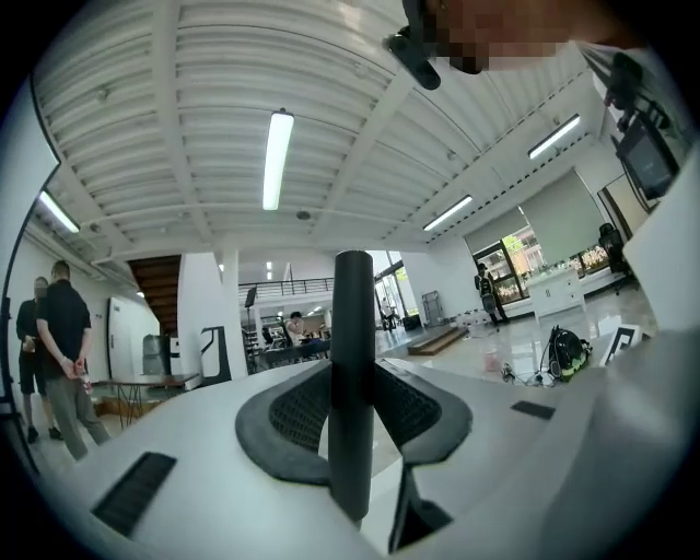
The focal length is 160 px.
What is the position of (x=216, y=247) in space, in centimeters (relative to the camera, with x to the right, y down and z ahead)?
(-238.0, -55.3, 241.0)

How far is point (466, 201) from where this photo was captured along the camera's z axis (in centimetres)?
253.4

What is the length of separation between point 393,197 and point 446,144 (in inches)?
48.81

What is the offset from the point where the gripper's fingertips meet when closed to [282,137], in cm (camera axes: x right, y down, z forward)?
(-60.5, -128.9, 100.5)

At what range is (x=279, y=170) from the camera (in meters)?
1.435

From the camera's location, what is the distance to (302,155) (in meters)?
1.656

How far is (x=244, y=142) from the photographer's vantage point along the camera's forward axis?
126.9 centimetres

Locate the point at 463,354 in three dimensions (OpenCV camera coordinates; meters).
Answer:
(1.981, 1.349, 2.461)

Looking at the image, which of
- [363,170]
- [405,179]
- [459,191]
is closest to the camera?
[363,170]

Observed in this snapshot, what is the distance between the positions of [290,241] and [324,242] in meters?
0.714

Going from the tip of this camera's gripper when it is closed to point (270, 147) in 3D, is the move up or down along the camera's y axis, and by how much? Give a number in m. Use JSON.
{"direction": "up", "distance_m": 1.245}

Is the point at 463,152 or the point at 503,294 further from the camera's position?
the point at 503,294

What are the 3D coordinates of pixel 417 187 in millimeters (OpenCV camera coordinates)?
(1157, -1615, 2586)

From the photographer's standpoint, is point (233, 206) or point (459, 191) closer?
point (233, 206)

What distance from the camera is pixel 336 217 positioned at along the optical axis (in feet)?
9.841

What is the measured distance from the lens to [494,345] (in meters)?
2.266

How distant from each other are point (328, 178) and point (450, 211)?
233.1cm

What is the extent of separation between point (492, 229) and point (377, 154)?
3.876 m

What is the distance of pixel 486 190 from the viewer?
281.5cm

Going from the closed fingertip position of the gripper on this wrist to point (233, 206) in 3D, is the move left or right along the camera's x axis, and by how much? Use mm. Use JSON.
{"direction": "left", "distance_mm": 1540}

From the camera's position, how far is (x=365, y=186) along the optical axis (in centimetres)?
239.7

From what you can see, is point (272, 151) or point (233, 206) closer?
point (272, 151)

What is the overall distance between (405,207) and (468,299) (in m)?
3.274

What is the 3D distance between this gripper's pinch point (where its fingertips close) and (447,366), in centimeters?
290.3

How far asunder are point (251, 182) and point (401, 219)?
301.0 centimetres

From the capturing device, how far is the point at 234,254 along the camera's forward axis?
2530 mm

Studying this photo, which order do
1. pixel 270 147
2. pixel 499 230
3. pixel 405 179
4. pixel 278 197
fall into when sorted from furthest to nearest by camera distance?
pixel 499 230 → pixel 405 179 → pixel 278 197 → pixel 270 147
